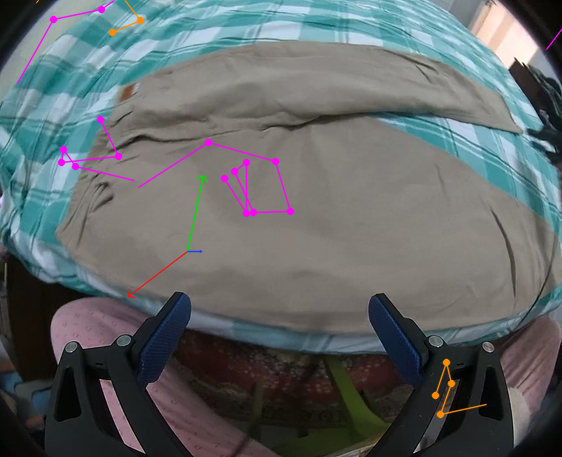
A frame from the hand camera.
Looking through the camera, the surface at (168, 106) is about 22.5 cm away.
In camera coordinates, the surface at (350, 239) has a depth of 19.3 cm.
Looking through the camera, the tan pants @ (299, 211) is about 20.4 cm away.
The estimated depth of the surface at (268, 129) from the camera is 23.2 cm.
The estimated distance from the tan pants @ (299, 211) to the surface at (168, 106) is 22.3 cm.
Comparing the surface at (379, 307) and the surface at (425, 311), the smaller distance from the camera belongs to the surface at (379, 307).
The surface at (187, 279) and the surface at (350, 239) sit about 14.9 cm from each other.
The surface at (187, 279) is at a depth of 16.8 cm.
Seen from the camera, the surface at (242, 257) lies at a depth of 17.6 cm.
